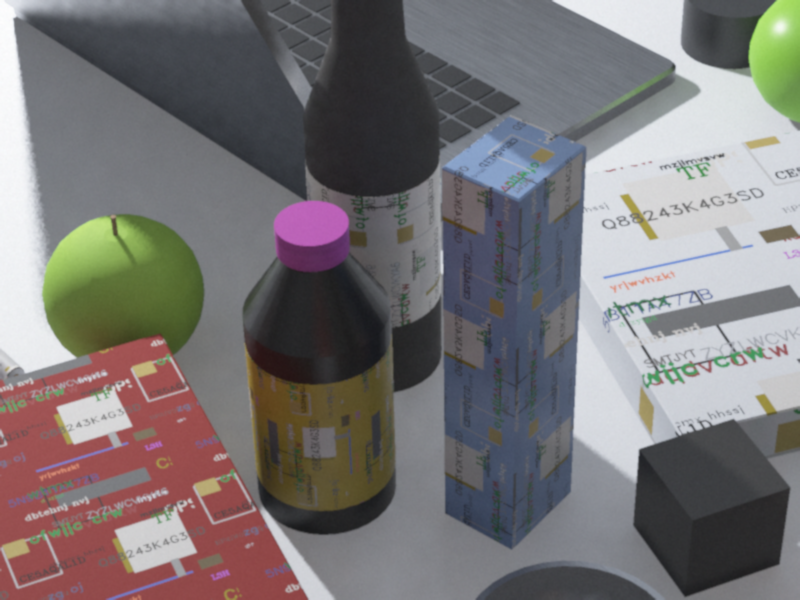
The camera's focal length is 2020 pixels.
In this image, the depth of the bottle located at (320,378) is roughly 822 mm.
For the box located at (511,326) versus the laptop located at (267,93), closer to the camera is the box.
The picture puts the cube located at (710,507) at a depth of 824 mm.
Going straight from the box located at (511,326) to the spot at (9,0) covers 531 mm.
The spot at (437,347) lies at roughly 957 mm from the camera.
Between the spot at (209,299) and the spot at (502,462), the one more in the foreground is the spot at (502,462).
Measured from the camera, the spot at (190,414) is 872 mm away.
